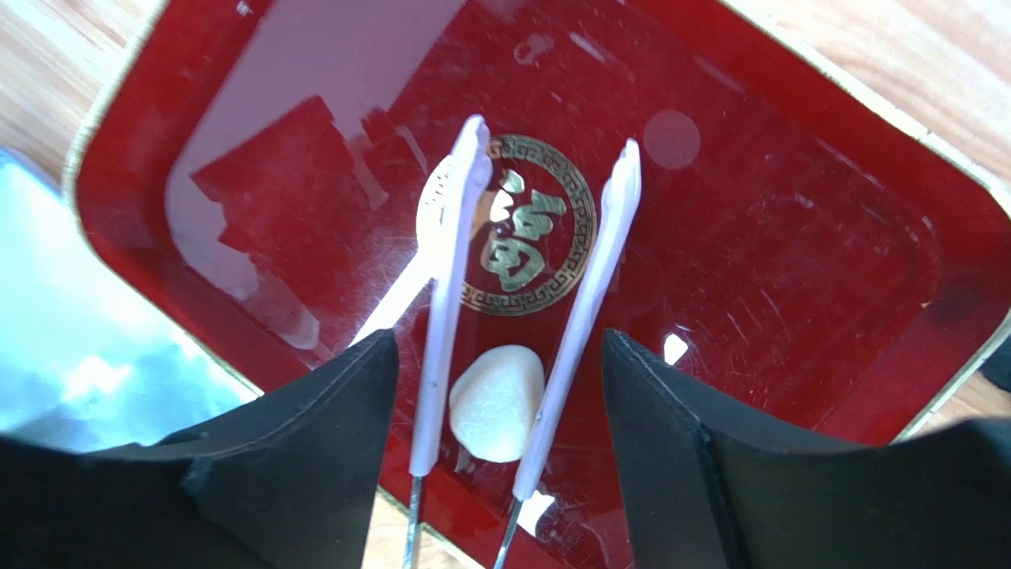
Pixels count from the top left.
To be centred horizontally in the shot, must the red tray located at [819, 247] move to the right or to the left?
left

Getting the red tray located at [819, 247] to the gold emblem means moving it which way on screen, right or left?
left

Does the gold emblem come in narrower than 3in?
yes

